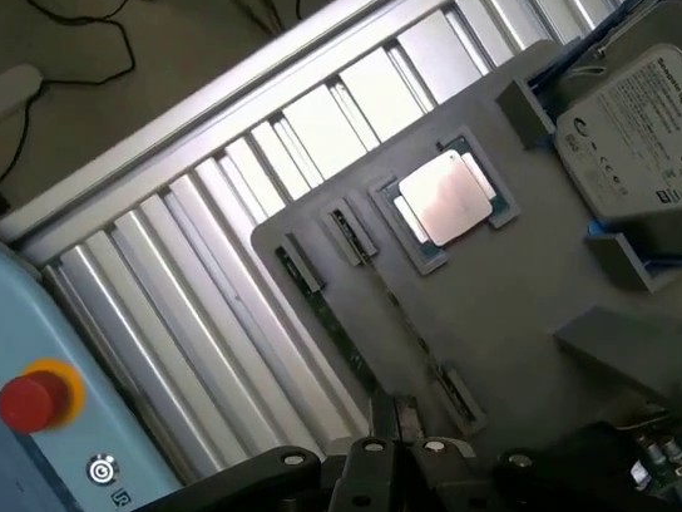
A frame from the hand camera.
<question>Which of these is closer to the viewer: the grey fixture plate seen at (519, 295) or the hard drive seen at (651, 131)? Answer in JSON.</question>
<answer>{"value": "hard drive"}</answer>
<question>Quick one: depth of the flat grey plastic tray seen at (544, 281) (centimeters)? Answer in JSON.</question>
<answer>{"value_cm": 27.6}</answer>
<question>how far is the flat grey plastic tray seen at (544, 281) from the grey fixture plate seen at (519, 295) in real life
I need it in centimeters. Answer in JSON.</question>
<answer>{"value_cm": 1.6}</answer>
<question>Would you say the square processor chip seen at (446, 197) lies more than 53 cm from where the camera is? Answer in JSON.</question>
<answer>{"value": false}</answer>
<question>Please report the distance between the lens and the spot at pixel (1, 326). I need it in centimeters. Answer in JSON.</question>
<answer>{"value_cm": 26.0}</answer>
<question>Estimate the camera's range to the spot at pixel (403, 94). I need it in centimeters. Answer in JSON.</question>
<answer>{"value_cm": 28.6}</answer>
